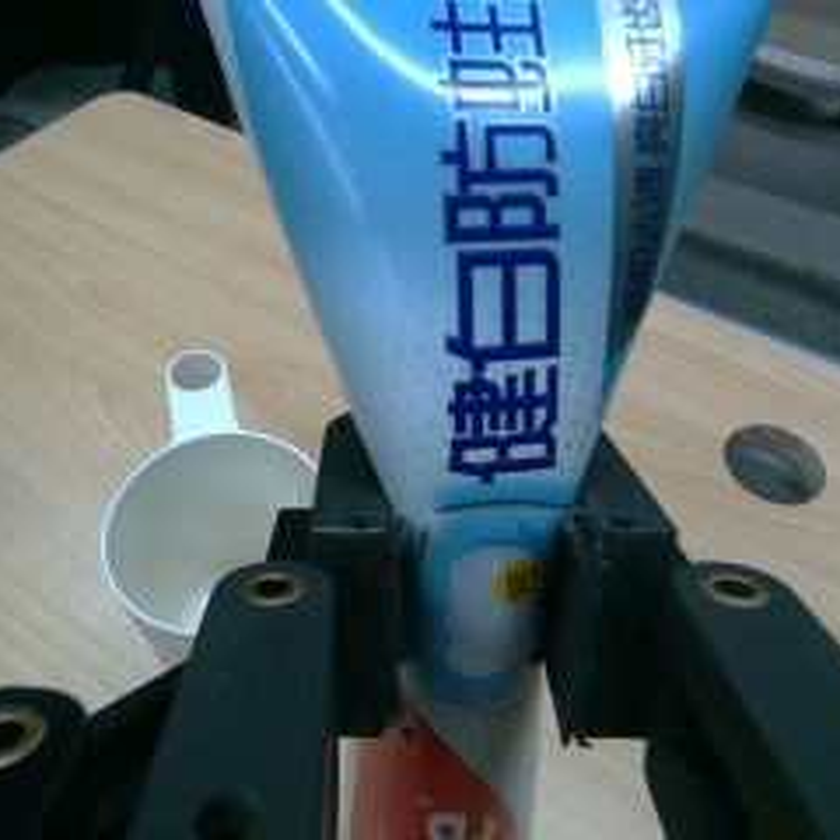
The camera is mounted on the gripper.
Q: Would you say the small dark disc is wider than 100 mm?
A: nope
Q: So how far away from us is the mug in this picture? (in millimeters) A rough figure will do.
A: 296 mm
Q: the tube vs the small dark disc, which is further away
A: the small dark disc
